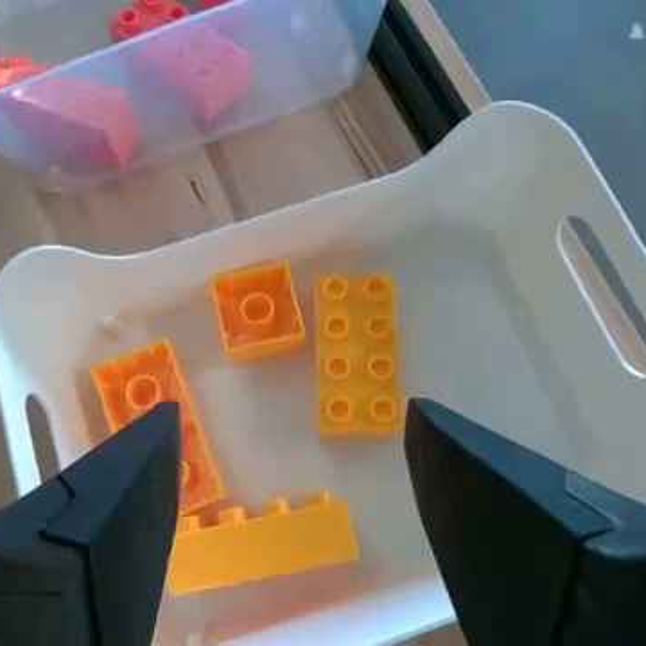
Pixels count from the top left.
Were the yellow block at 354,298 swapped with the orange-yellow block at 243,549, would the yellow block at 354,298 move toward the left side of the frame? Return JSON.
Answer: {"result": "yes"}
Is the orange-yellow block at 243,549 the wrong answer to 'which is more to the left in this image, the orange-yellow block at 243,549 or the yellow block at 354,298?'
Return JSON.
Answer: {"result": "no"}
